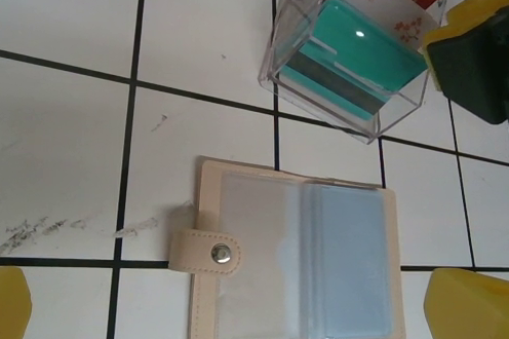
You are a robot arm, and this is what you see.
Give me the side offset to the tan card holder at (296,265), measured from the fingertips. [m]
About 0.043 m right.
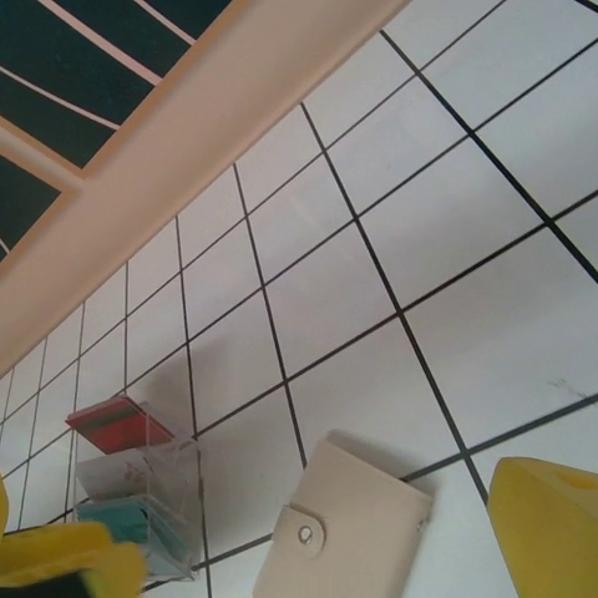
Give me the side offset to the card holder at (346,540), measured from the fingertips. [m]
About 0.062 m right.
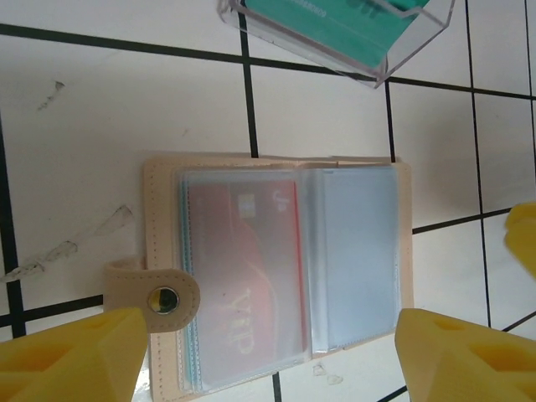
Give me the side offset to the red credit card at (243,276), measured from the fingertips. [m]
About 0.012 m left.
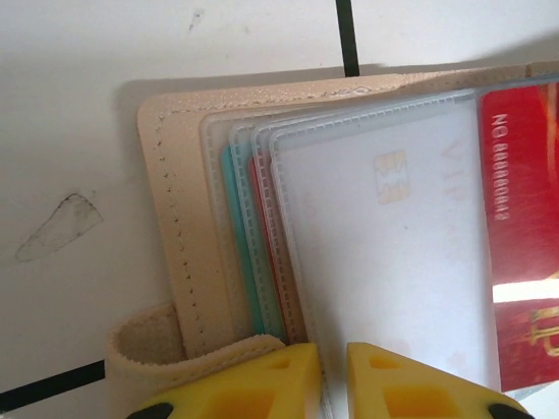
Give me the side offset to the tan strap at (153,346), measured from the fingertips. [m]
About 0.036 m left.
